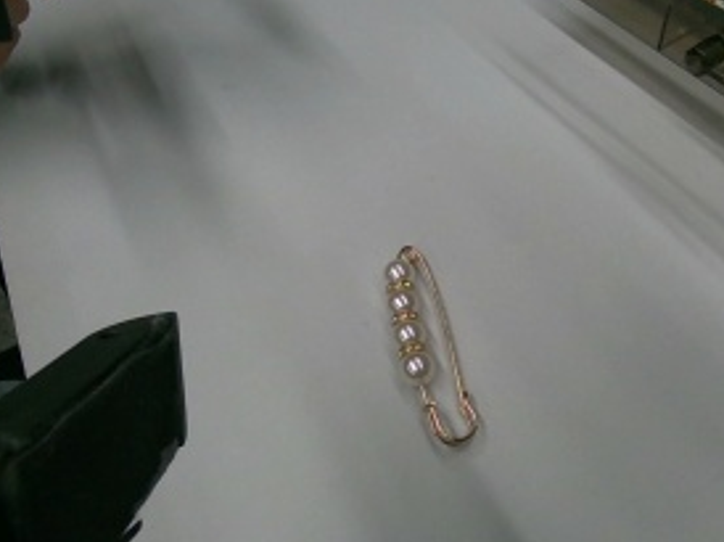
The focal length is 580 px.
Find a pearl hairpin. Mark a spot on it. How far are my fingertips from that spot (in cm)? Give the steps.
Where the fingertips would meet: pixel (443, 321), depth ≈ 11.2 cm
Pearl hairpin: pixel (416, 360), depth ≈ 19.2 cm
Forward = object depth - fingertip depth = 19.2 - 11.2 = 8.0 cm
Right of the fingertips ≈ -0.3 cm
Down from the fingertips ≈ 1.8 cm
Distance = sqrt(forward^2 + right^2 + down^2) = sqrt(8.0^2 + (-0.3)^2 + 1.8^2) = 8.2 cm
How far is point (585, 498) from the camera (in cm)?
16.6
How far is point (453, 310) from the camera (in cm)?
20.4
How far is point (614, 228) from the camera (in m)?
0.21
